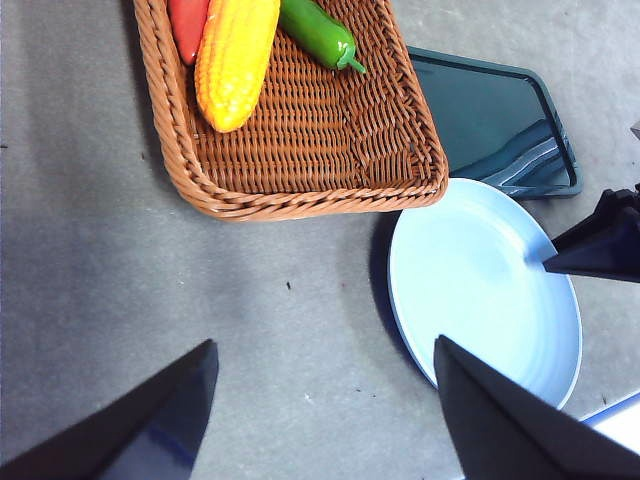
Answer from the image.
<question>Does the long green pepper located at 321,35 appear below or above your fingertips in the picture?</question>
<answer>Above.</answer>
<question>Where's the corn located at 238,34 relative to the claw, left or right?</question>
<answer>Left.</answer>
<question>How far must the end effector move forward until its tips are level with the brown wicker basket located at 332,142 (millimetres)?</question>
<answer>262 mm.</answer>
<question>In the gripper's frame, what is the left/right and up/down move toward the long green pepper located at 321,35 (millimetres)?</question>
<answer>6 mm to the left and 96 mm up.</answer>
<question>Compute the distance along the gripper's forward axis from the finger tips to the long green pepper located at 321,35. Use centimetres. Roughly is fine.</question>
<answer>28 cm.</answer>
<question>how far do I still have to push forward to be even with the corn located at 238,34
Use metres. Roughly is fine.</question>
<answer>0.21 m.</answer>
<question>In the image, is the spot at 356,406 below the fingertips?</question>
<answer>Yes.</answer>
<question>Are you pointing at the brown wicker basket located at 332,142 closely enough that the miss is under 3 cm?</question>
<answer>Yes.</answer>
